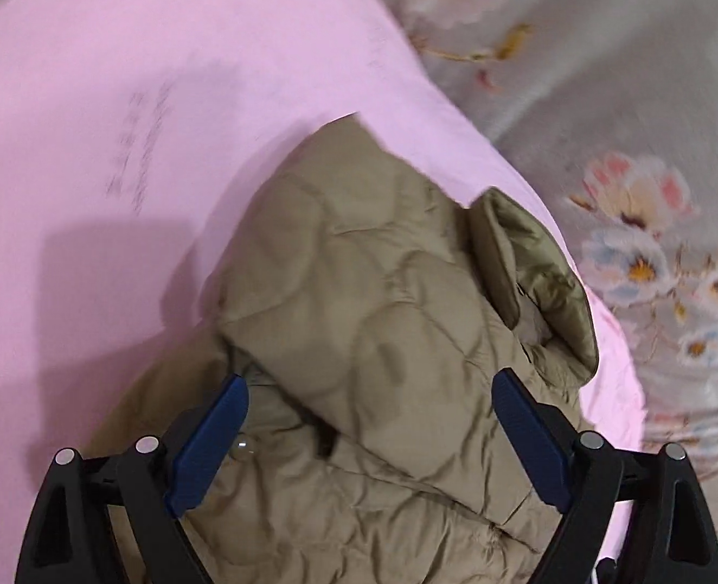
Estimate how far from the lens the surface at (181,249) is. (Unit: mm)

about 156mm

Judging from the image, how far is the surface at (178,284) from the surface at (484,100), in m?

about 0.463m

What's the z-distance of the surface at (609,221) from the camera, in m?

about 0.441m

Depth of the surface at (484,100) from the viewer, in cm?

about 40.6cm

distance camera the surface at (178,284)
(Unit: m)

about 0.150m

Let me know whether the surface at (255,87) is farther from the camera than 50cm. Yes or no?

no

